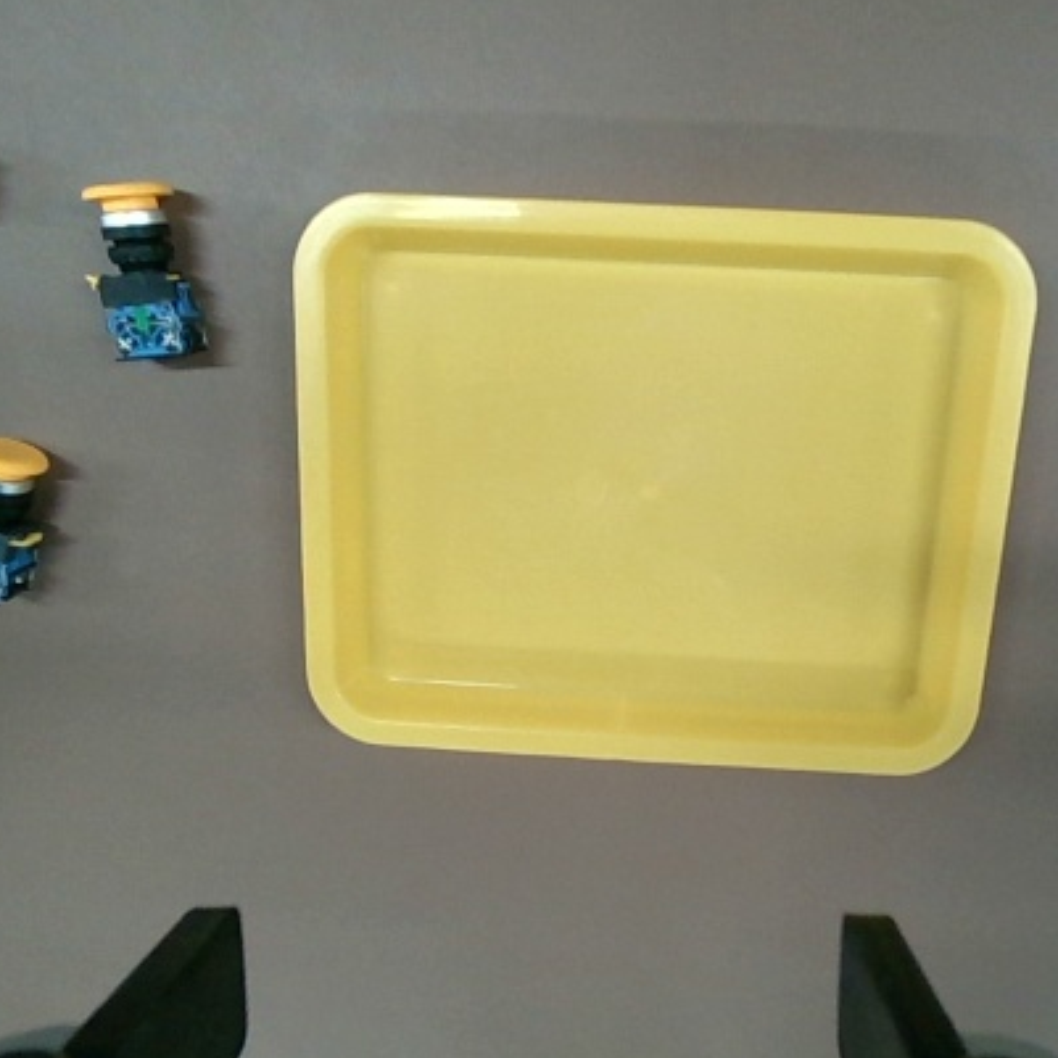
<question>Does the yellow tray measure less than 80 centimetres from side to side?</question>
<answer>Yes</answer>
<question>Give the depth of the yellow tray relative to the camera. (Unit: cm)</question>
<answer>I'd say 50.8 centimetres.</answer>
